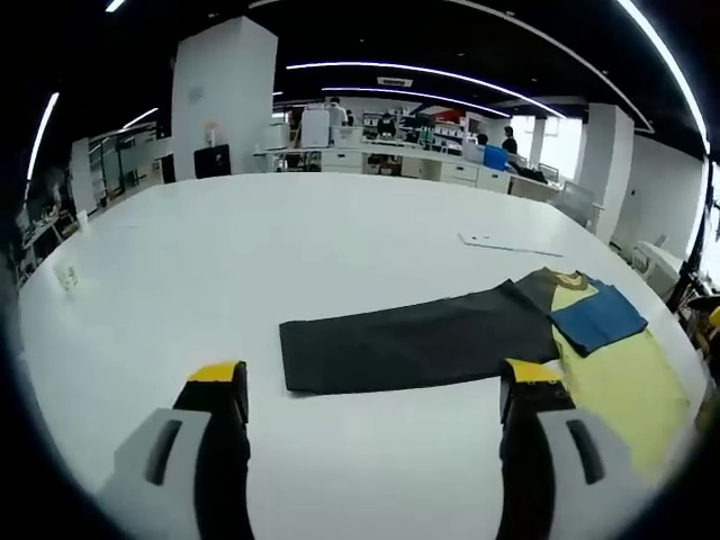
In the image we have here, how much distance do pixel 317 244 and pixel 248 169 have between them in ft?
7.892

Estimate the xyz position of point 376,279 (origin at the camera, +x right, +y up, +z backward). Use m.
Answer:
(0.008, -0.020, -0.329)

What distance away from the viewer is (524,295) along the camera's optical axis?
0.311 metres

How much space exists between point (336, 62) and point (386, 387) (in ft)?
17.545

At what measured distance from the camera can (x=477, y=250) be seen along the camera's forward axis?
1.436 feet

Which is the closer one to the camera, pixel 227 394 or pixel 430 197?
pixel 227 394

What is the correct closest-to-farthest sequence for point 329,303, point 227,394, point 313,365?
1. point 227,394
2. point 313,365
3. point 329,303

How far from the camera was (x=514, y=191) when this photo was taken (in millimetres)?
2915

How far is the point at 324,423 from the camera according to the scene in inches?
6.08

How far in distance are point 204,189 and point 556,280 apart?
1144 mm

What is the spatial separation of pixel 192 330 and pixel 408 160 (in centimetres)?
483.3

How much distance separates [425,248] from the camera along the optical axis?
423 mm

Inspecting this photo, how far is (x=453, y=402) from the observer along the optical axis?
176mm

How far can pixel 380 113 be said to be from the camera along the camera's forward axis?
5376 mm

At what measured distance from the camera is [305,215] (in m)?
0.516

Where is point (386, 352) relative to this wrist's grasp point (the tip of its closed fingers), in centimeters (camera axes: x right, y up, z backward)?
(1.8, -3.5, -9.5)

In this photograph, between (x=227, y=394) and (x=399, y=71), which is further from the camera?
(x=399, y=71)

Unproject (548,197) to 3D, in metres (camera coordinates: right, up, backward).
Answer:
(2.252, 0.854, -2.303)

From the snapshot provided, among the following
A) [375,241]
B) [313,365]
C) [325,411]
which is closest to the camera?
[325,411]

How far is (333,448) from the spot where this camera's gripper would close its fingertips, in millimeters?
91

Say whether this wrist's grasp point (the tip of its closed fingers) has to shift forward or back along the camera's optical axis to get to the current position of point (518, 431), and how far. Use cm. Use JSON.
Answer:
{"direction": "back", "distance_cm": 6.7}

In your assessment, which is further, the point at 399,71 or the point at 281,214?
the point at 399,71

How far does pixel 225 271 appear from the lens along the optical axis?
1.022 ft

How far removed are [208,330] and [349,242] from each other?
10.82 inches

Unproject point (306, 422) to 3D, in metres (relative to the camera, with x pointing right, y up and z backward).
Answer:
(-0.051, -0.125, -0.153)

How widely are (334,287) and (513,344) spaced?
23.5 cm

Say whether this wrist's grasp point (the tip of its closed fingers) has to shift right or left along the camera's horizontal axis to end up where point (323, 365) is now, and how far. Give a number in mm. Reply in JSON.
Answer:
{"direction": "left", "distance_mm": 41}
